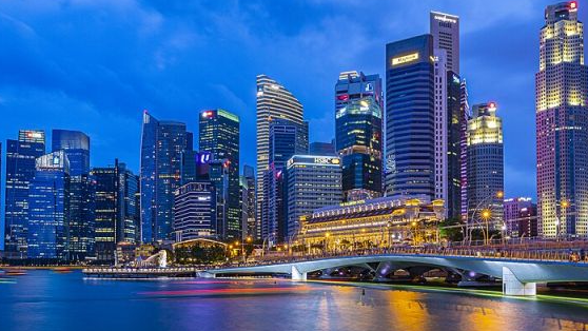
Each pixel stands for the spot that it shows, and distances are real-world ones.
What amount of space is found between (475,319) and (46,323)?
1580 inches

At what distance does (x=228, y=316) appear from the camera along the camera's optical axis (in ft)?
232

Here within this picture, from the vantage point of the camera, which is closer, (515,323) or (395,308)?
(515,323)

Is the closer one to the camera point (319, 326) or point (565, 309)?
point (319, 326)

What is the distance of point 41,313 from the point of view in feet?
250

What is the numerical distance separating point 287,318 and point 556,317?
82.6 feet

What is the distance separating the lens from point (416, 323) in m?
62.4

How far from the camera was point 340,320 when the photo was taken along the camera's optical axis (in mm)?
65249

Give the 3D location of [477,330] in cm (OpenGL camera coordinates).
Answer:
(1481, -1328, -5663)

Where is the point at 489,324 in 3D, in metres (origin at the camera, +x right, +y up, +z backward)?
(16.83, -13.65, -60.53)

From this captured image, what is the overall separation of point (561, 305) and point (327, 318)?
2879 cm

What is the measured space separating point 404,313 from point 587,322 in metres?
17.6

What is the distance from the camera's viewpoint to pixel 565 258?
77.4m

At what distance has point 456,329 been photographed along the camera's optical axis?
5747cm

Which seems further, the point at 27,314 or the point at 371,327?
the point at 27,314

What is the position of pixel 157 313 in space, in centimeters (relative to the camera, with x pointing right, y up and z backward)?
(-1468, -1592, -7537)

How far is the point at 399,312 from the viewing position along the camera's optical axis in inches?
2854

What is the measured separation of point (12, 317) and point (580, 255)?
60.5 meters

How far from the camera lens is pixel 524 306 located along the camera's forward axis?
75846 mm

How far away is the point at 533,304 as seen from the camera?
78612mm

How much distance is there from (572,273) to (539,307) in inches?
245
